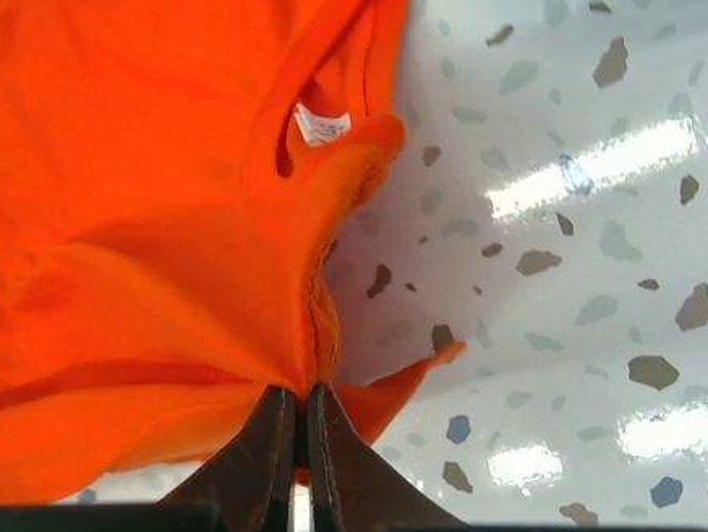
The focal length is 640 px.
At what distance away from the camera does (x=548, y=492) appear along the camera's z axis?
0.32m

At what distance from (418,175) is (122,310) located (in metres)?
0.19

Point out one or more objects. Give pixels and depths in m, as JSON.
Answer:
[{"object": "white neck label", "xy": [323, 124], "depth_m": 0.342}]

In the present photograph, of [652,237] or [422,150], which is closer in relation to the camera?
[652,237]

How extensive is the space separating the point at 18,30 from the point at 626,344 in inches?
16.14

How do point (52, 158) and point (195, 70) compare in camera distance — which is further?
point (52, 158)

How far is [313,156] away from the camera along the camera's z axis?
0.34 m

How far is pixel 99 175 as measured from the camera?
394mm

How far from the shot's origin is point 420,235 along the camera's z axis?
33.9cm

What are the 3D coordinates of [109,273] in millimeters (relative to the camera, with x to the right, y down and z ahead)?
(-143, 4, 365)

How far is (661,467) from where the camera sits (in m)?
0.30

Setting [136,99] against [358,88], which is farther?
[136,99]

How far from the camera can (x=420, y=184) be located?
0.34 m

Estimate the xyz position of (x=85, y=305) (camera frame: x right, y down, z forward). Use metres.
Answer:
(-0.167, 0.024, 0.384)

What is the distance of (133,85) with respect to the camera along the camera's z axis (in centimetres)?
38.7

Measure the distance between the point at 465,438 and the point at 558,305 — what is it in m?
0.08

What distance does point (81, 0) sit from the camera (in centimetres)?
39.5

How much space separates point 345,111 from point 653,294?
0.18 m
